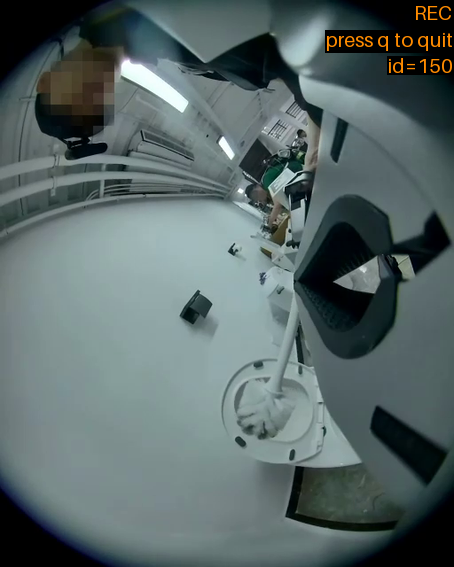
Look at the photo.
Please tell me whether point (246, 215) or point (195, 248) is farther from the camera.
point (246, 215)
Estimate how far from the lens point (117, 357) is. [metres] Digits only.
0.46
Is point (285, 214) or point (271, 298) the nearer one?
point (271, 298)
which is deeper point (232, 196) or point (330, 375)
point (232, 196)
